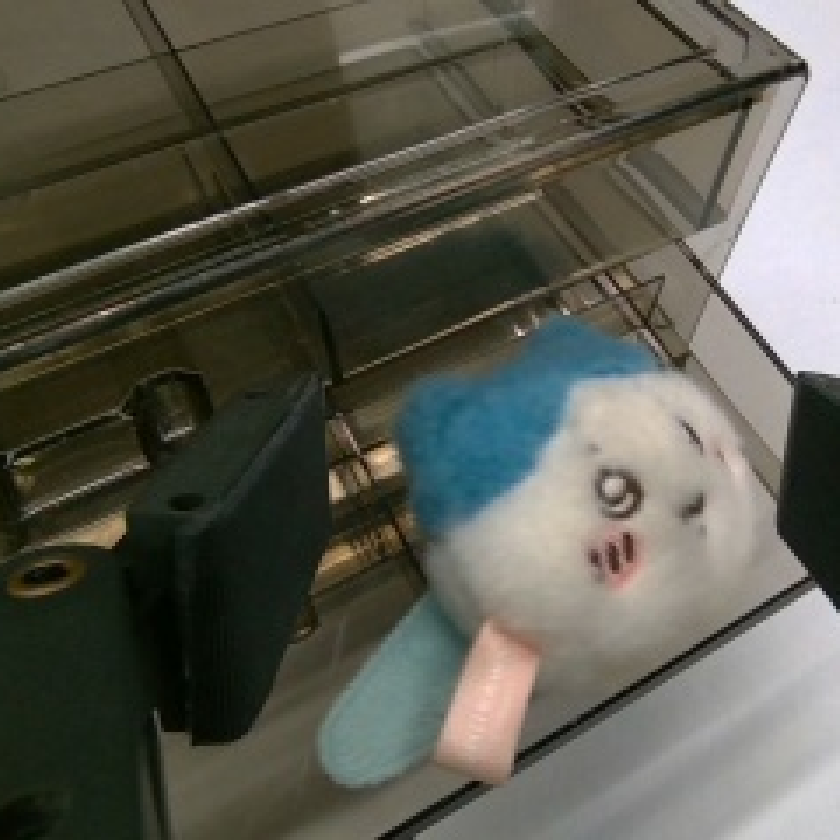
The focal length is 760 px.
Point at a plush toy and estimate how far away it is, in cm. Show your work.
Pixel: (586, 498)
Edges: (506, 775), (616, 340)
Span in the image = sqrt((616 - 506)^2 + (775 - 340)^2) = 449 px
True span ≈ 6.8 cm
Depth = focal length * true span / span in the image = 760 * 6.8 / 449 = 11.5 cm
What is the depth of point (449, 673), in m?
0.110
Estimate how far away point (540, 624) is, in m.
0.104
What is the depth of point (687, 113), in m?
0.113
